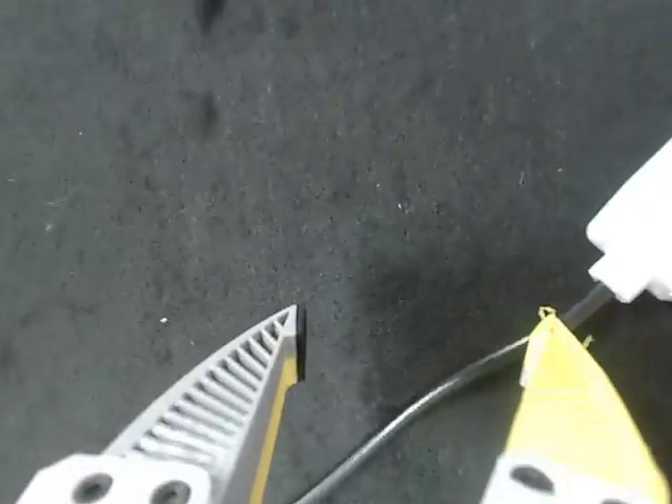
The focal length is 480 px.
Pixel (316,444) lies at roughly 15.1 cm from the camera.
From the camera's viewpoint, the closer of pixel (266,370) and pixel (598,335) is pixel (266,370).
From the camera's viewpoint, the farther of pixel (258,370) and pixel (26,228) is pixel (26,228).
From the viewpoint of this photo, pixel (348,392) is 14.9 cm away.
The Euclidean distance from pixel (258,370) to pixel (266,370) measures 0.2 cm.
